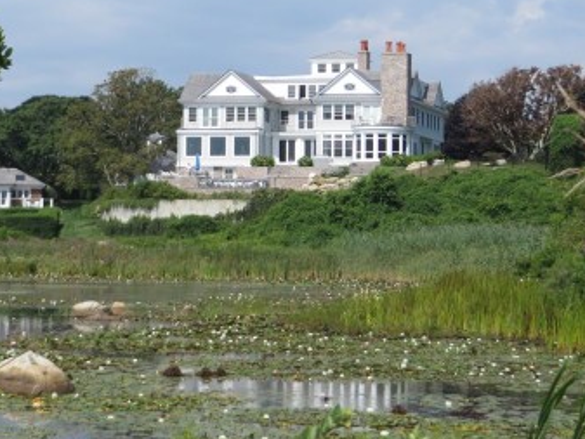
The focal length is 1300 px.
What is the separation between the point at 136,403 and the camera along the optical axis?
1243 centimetres

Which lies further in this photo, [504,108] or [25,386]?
[504,108]

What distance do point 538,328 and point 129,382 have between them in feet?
22.4

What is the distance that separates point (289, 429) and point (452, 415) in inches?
70.9

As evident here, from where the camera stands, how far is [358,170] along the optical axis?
71.4 metres

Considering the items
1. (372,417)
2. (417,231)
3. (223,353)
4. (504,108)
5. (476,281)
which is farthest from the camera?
(504,108)

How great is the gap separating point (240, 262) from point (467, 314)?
51.4 feet

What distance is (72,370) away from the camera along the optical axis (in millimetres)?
15045

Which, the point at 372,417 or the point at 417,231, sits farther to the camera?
the point at 417,231

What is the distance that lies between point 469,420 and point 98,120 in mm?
67463

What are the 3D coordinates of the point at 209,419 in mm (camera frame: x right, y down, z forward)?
(-743, 1771, 11631)

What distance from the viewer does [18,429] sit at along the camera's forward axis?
1078cm

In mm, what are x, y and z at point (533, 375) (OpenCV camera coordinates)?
(2658, 1719, 14670)

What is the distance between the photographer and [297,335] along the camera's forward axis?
19102 mm

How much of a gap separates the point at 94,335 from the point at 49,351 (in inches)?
72.2

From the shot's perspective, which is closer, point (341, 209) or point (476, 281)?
point (476, 281)

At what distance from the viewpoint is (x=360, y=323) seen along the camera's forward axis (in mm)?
19717

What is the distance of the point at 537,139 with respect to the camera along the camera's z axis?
2821 inches

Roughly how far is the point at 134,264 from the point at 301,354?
17784mm

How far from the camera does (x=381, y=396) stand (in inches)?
535

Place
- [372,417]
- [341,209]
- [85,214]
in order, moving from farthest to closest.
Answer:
[85,214] → [341,209] → [372,417]

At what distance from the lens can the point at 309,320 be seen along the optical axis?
20.5m

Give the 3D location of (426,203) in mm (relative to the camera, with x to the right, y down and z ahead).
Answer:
(5071, -605, 49860)
